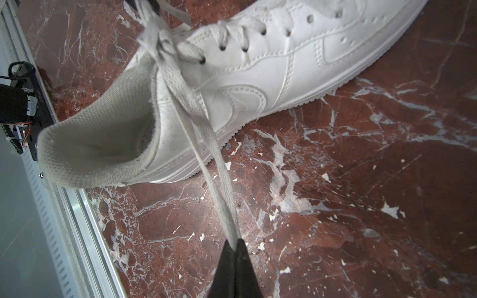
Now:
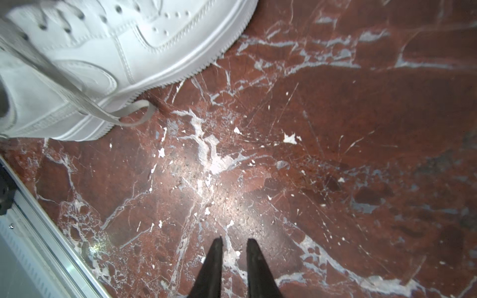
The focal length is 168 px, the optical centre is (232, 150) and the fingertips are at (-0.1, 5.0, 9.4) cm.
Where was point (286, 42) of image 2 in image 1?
[420, 106]
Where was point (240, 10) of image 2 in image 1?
[383, 48]
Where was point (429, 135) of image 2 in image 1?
out of view
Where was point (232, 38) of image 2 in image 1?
[351, 77]
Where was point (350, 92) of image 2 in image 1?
out of view
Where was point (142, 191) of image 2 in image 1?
[192, 195]
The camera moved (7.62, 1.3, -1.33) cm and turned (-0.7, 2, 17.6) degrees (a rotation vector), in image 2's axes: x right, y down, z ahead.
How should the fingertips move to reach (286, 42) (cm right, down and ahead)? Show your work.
Match in image 1: (420, 106)
Lens distortion: small
With the camera's turn undone = (420, 106) rotated by (0.7, -2, -17.6) degrees = (387, 53)
Disparity in x = 387 - 286 = 101 px
Pixels from centre = 387 - 232 = 155 px
Depth = (focal length * move right - pixels from centre * move ahead) / disparity = (168 * 7.62 - 155 * (-1.33)) / 101 = (1280.16 - (-206.15)) / 101 = 1486.31 / 101 = 14.7 cm
Right of the camera ≈ 4.7 cm
Down from the camera ≈ -8.8 cm
Offset = (right, down, depth) - fingertips = (4.7, -8.8, 14.7) - (-0.1, 5.0, 9.4) = (4.8, -13.8, 5.3) cm
Between the fingers? no
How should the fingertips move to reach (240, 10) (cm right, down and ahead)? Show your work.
Match in image 1: (383, 48)
Lens distortion: small
With the camera's turn undone = (383, 48) rotated by (0.7, -2, -17.6) degrees = (337, 9)
Disparity in x = 337 - 240 = 97 px
Pixels from centre = 337 - 232 = 105 px
Depth = (focal length * move right - pixels from centre * move ahead) / disparity = (168 * 7.62 - 105 * (-1.33)) / 97 = (1280.16 - (-139.65)) / 97 = 1419.81 / 97 = 14.6 cm
Right of the camera ≈ 0.7 cm
Down from the camera ≈ -11.4 cm
Offset = (right, down, depth) - fingertips = (0.7, -11.4, 14.6) - (-0.1, 5.0, 9.4) = (0.8, -16.4, 5.2) cm
Between the fingers? no
